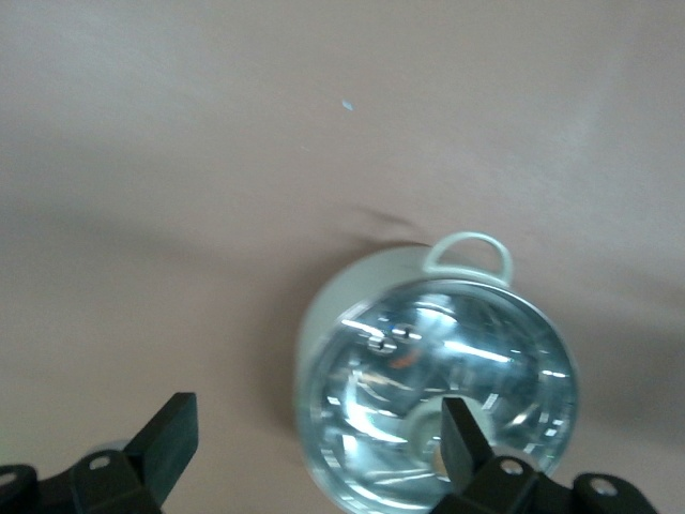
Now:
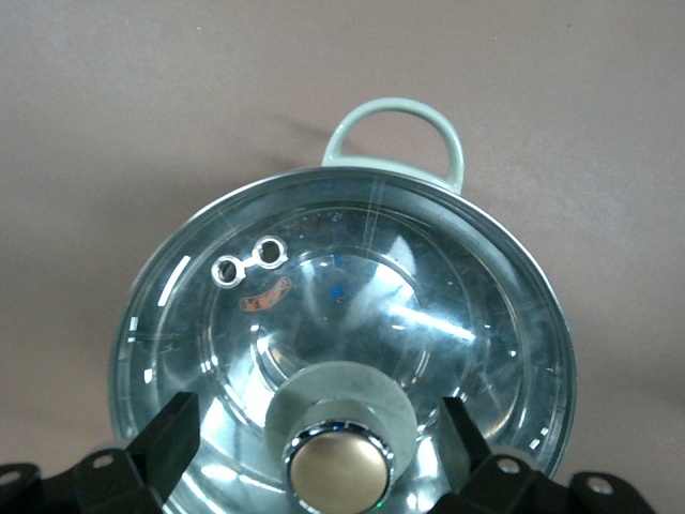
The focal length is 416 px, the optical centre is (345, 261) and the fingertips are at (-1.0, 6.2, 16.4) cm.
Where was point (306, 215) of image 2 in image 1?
[413, 300]
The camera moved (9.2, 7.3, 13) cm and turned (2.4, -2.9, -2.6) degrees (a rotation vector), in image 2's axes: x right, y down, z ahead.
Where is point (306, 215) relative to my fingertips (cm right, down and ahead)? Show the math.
In image 1: (413, 300)
Lens distortion: small
Without the rotation = (413, 300) rotated by (-2.4, 2.9, 2.6) degrees = (433, 322)
Parallax in x = 433 - 306 = 127 px
Pixels from centre = 433 - 345 = 88 px
Depth = (focal length * move right - pixels from centre * move ahead) / parallax = (416 * 9.2 - 88 * 13) / 127 = (3827.2 - 1144) / 127 = 2683.2 / 127 = 21.1 cm
Right of the camera = (x - centre x) * depth / focal length = (306 - 345) * 21.1 / 416 = -2.0 cm
Down from the camera = (y - centre y) * depth / focal length = (215 - 261) * 21.1 / 416 = -2.3 cm
From the fingertips = (right, down, depth) - fingertips = (-2.0, -2.3, 21.1) - (-1.0, 6.2, 16.4) = (-1.0, -8.5, 4.7) cm
If I closed now, would that point be between the fingertips? no
